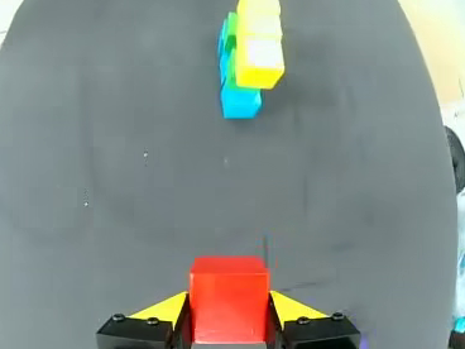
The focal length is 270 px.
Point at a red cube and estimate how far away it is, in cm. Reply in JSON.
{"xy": [229, 300], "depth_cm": 9.5}
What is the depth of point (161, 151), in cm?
24.0
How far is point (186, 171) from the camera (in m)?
0.243
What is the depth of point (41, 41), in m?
0.219
